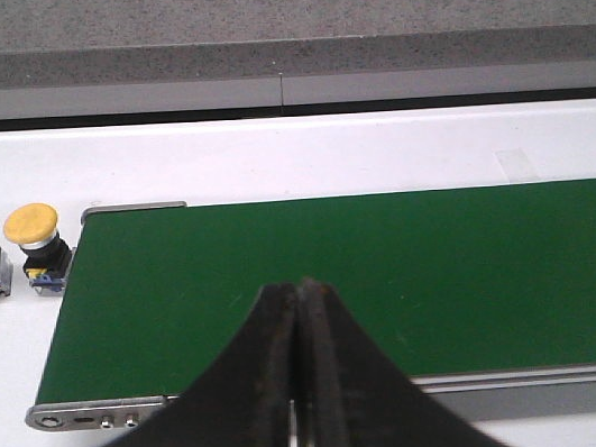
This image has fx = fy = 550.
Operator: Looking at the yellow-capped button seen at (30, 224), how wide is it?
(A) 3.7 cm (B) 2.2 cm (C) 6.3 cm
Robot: A
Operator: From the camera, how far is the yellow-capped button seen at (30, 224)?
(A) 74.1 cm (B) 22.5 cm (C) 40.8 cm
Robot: C
